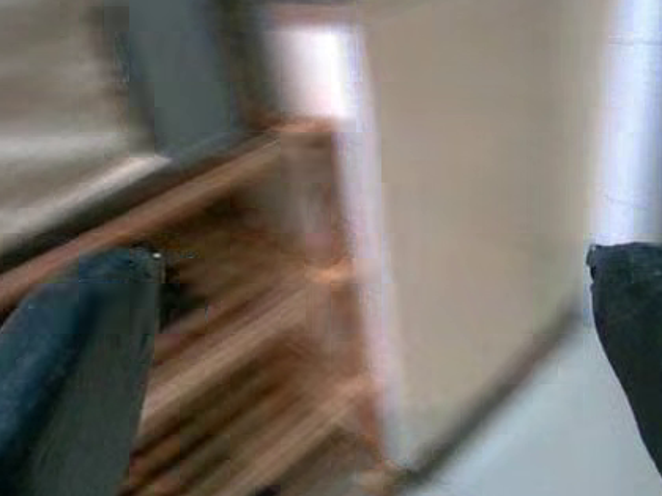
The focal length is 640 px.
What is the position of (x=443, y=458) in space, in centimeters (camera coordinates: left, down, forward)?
(-16.7, 31.2, 97.2)

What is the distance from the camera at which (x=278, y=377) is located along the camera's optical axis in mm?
846

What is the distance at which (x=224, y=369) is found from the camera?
68.1 centimetres

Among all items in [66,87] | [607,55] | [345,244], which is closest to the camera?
[66,87]

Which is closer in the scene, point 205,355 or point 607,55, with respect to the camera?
point 205,355

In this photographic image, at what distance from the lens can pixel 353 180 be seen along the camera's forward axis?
65.9cm

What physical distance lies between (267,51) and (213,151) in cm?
14.0

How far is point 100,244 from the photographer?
504 millimetres

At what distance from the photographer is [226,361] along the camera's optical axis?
0.673 metres

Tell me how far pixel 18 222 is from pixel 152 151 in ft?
0.382

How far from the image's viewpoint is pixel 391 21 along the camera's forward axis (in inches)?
23.40

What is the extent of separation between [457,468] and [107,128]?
725mm

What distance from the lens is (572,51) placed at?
0.827 meters

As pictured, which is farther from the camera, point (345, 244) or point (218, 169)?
point (345, 244)

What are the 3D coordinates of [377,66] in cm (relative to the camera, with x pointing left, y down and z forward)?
(-4.5, -17.5, 60.5)

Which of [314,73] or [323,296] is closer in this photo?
[314,73]

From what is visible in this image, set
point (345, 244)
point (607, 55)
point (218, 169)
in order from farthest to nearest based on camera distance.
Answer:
1. point (607, 55)
2. point (345, 244)
3. point (218, 169)

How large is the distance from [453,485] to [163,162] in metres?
0.664

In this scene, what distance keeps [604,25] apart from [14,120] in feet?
2.474

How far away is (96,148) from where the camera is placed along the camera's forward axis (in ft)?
1.599

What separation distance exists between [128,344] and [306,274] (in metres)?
0.663

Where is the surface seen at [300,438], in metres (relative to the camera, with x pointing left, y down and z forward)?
(0.037, 0.230, 0.793)

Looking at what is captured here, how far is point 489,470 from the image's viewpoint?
95.3cm
